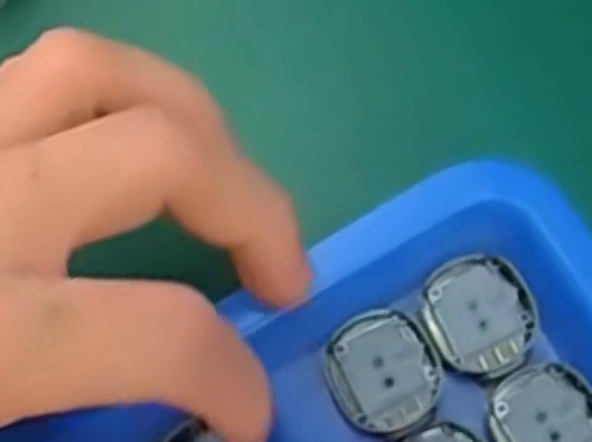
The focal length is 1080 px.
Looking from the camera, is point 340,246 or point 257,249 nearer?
point 257,249

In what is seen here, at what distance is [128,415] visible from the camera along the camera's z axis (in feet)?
0.791

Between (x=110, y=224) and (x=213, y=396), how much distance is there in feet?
0.122

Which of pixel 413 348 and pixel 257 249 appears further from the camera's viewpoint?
pixel 413 348

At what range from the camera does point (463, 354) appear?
0.828 ft

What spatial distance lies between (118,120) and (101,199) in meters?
0.016

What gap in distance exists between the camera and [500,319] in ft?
0.833

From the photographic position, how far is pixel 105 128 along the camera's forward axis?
0.673 feet

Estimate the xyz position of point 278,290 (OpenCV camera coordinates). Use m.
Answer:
(-0.004, 0.015, 0.230)

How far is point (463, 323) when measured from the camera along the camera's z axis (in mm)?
254

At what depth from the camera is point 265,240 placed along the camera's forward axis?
0.719 ft

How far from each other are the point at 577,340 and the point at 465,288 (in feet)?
0.095

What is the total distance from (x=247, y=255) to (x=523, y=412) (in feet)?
0.255

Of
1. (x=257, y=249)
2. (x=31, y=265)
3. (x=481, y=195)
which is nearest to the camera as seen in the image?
(x=31, y=265)

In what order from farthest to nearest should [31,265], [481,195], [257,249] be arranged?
1. [481,195]
2. [257,249]
3. [31,265]

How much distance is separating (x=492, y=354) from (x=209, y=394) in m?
0.078

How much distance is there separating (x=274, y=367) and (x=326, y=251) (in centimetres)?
3.5

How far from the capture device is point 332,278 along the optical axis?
0.801 ft

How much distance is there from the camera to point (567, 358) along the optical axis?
24.5cm

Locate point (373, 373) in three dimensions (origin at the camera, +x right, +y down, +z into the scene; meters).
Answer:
(0.018, 0.036, 0.252)

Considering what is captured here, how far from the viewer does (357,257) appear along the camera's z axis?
0.244m

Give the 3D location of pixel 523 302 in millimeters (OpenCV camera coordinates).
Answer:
(54, 19, 254)

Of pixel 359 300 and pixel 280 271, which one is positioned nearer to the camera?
pixel 280 271
